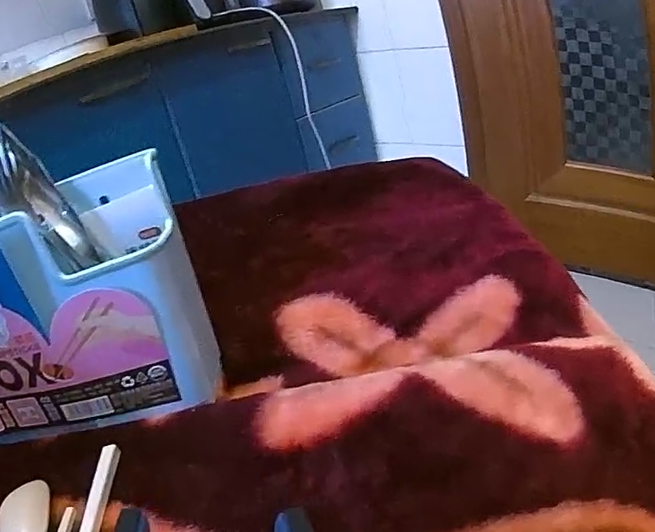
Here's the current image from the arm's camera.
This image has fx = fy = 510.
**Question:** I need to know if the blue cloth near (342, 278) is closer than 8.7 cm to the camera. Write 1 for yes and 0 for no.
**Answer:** I can't see the blue cloth here.

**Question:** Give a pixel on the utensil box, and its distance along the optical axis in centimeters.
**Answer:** (74, 314), 20.4 cm

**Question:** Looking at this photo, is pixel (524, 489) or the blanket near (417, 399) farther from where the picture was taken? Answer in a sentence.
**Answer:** I'd go with the blanket near (417, 399).

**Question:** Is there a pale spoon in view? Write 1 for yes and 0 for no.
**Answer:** 1

